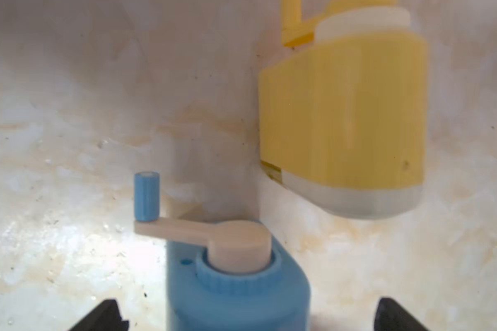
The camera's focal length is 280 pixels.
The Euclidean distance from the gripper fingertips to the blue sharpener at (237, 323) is 0.7cm.
